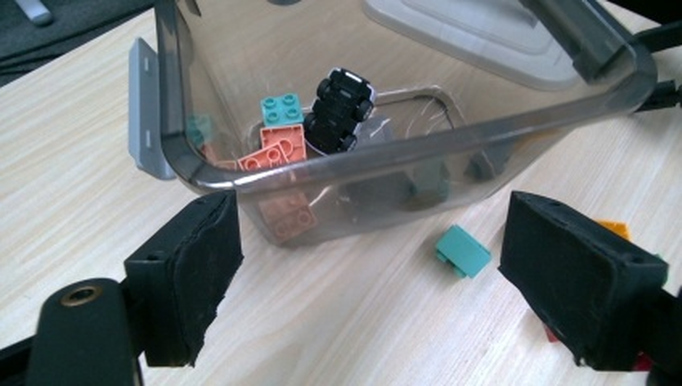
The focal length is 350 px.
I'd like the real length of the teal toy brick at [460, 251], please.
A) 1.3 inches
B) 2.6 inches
A
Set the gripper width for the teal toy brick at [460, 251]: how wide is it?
0.8 inches.
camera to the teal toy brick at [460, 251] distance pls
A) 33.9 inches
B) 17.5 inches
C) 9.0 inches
C
